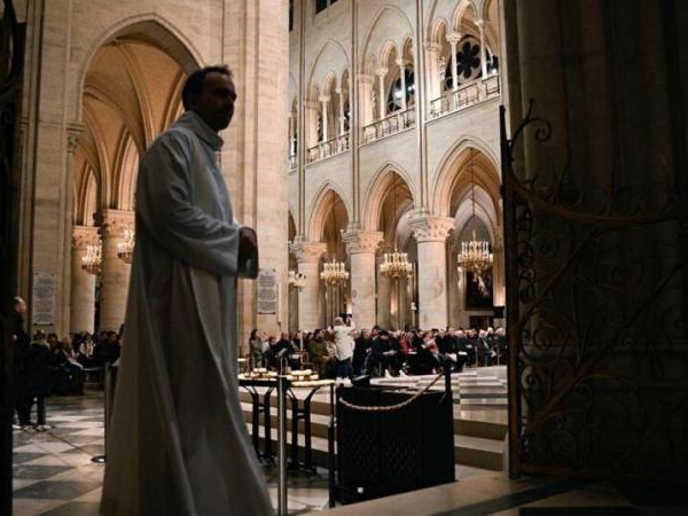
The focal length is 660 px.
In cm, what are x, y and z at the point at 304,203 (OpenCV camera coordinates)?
(-170, -234, 2853)

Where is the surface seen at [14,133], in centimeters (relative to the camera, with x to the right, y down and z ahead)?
(-101, -38, 206)

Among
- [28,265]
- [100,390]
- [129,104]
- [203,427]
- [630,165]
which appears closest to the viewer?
[203,427]

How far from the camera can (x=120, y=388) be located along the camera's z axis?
224cm

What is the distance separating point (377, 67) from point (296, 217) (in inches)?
288

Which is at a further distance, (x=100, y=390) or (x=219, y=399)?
(x=100, y=390)

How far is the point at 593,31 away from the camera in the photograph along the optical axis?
4.15 metres

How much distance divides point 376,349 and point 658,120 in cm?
1217

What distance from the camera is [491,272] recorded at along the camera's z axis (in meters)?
31.7

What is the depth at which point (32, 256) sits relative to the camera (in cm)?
1265

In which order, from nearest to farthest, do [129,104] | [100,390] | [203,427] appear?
[203,427] → [100,390] → [129,104]

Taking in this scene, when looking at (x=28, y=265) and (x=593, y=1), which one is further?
(x=28, y=265)

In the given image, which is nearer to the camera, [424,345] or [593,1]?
[593,1]

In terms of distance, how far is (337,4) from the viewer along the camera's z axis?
27.8 meters

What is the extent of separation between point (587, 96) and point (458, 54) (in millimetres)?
22095

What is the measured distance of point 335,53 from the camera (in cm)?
2785

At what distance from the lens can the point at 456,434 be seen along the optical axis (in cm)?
609

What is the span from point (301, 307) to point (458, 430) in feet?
73.7

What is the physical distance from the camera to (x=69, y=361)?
37.8ft

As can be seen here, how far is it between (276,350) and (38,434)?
5886 millimetres

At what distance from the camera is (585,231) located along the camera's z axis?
157 inches

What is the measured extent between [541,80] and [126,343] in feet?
10.4

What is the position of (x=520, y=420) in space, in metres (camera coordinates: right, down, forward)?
(0.96, 0.89, 3.60)
